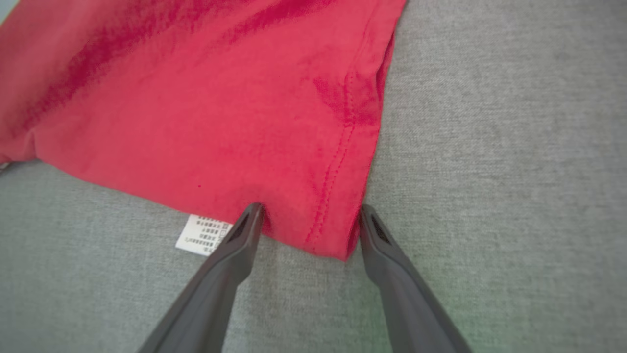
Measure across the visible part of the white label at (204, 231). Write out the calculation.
True size ≈ 1.7 cm
Edges: (197, 254), (209, 218)
Size in pixels = √((209 - 197)² + (254 - 218)²) = 38 px
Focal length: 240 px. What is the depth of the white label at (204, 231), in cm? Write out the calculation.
Distance = focal length · true size / size in pixels = 240 · 1.7 / 38 = 10.7 cm
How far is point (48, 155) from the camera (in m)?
0.146
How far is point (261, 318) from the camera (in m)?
0.097
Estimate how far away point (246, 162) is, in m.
0.116
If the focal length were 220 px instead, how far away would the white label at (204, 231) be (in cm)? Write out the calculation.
Distance = focal length · true size / size in pixels = 220 · 1.7 / 38 = 9.8 cm
